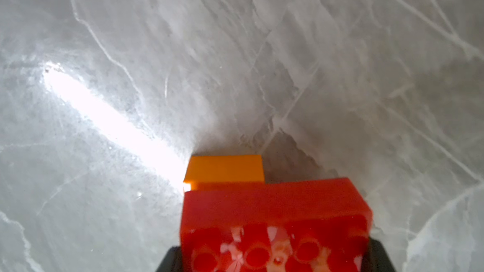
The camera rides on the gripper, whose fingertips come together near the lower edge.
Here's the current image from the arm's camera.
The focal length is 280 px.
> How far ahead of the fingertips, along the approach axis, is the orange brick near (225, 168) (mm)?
32 millimeters.
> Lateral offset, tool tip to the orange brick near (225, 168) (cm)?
Left 1.1 centimeters.
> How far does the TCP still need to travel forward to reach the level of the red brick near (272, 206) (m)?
0.009 meters.
